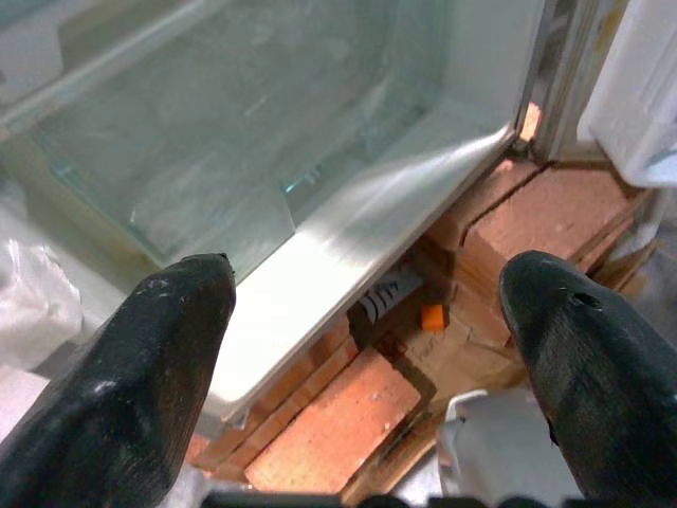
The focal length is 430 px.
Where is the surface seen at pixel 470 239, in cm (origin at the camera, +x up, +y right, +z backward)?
(1.4, 14.1, -47.6)

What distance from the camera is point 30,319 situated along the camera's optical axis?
0.590 ft

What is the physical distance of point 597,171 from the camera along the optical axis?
0.47m

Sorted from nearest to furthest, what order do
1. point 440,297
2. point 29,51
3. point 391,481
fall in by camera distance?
point 29,51, point 391,481, point 440,297

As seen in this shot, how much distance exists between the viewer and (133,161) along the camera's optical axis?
0.27 m

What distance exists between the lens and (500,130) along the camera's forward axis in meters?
0.46

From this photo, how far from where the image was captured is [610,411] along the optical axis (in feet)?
0.21

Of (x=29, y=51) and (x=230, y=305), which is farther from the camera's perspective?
(x=29, y=51)

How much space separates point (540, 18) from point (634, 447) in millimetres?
393

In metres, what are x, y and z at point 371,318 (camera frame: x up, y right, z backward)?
(-0.097, 0.041, -0.635)

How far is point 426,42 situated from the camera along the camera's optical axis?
0.42 m

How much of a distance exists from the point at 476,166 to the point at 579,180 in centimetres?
12.3

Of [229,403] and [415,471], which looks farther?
[415,471]

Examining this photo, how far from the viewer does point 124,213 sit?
0.937 feet

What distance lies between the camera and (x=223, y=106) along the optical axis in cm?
29.6

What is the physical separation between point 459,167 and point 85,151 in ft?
1.11

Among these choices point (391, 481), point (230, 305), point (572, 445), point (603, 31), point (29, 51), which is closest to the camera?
point (572, 445)

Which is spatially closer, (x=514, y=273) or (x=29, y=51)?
(x=514, y=273)

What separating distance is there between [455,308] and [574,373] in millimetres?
556

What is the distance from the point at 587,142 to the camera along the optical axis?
0.42 meters

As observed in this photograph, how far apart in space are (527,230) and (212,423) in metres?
0.36

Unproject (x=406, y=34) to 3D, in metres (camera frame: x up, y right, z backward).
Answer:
(0.200, 0.057, -0.390)

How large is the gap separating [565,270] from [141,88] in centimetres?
24.7
